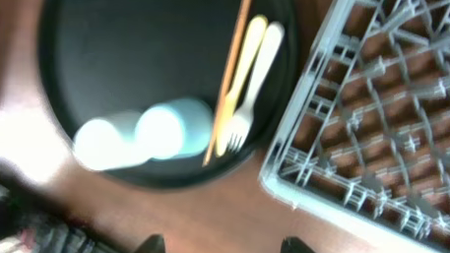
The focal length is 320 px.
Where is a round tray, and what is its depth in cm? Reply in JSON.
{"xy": [137, 23], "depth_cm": 42.6}
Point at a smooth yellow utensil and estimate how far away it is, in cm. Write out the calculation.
Location: (257, 27)
Opposite edges: (216, 151), (261, 14)
Size in pixels = sqrt((261 - 216)^2 + (151 - 14)^2) = 144 px
Physical size ≈ 17.3 cm
Distance from the camera = focal length * physical size / size in pixels = 320 * 17.3 / 144 = 38.4 cm
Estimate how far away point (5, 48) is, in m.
0.49
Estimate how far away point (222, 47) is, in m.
0.40
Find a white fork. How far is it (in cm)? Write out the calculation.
Location: (239, 125)
Opposite edges: (230, 149), (278, 22)
Size in pixels = sqrt((278 - 230)^2 + (149 - 22)^2) = 136 px
Physical size ≈ 16.1 cm
Distance from the camera = focal length * physical size / size in pixels = 320 * 16.1 / 136 = 37.9 cm
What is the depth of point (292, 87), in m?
0.37
